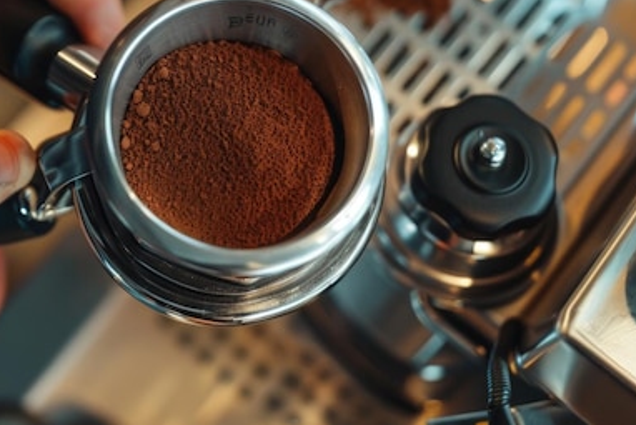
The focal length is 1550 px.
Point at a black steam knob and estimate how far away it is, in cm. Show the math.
Position in the image: (485, 167)
Edge pixels: (418, 137), (555, 197)
Apparent span = sqrt((555 - 418)^2 + (197 - 137)^2) = 150 px
Physical span: about 4.9 cm
Depth = focal length * physical span / apparent span = 1550 * 4.9 / 150 = 50.6 cm
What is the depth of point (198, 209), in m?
0.457
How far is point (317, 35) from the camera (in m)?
0.464
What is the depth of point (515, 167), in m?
0.508
